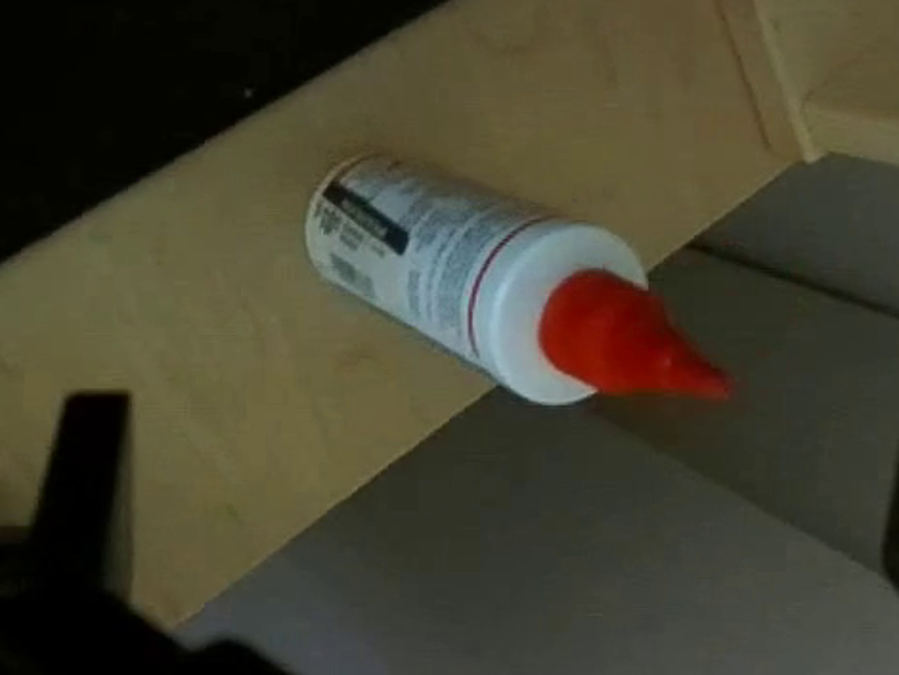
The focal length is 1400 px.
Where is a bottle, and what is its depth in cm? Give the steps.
Pixel: (507, 278)
Opposite edges: (492, 376), (548, 212)
Span in the image = √((548 - 492)² + (376 - 212)²) = 173 px
Physical span ≈ 3.8 cm
Distance from the camera = focal length × physical span / span in the image = 1400 × 3.8 / 173 = 30.8 cm
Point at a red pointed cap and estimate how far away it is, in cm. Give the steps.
Pixel: (611, 341)
Opposite edges: (547, 302), (730, 393)
Span in the image = √((730 - 547)² + (393 - 302)²) = 204 px
Physical span ≈ 4.1 cm
Distance from the camera = focal length × physical span / span in the image = 1400 × 4.1 / 204 = 28.1 cm
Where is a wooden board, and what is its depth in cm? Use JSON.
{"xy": [559, 87], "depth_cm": 40.7}
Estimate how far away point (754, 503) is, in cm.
79.6
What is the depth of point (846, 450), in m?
0.863
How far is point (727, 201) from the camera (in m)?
0.444
